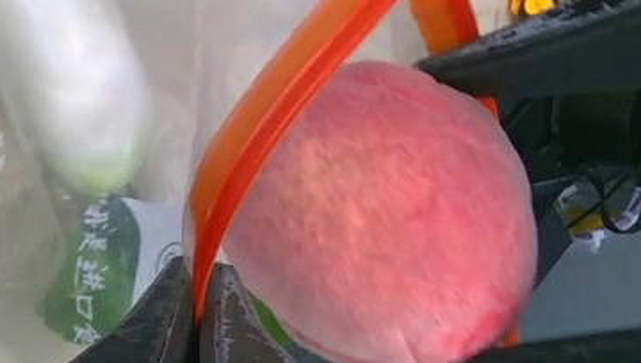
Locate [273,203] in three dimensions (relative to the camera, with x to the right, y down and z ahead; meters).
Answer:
(-0.010, 0.005, 0.159)

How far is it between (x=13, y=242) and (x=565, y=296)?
38.2 cm

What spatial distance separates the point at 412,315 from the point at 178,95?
0.772ft

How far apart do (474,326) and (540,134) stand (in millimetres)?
360

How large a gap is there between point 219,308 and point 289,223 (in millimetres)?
46

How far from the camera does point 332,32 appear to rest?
0.407 ft

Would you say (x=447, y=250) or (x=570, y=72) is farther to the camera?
(x=570, y=72)

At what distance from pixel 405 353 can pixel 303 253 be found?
0.094 feet

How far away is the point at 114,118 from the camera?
29.4cm

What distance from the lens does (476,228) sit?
0.517 ft

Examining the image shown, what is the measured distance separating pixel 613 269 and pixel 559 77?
1.449 ft

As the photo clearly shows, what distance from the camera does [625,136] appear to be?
0.453 metres

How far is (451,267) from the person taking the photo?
0.156 m

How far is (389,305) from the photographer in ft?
0.510

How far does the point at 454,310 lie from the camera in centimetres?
15.7

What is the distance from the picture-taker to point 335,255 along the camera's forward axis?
6.13 inches

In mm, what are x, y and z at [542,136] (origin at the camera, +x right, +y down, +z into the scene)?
(138, -29, 498)

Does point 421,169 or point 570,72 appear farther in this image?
point 570,72

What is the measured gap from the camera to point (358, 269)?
155mm

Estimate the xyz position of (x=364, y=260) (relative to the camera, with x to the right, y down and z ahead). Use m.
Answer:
(0.008, 0.016, 0.155)
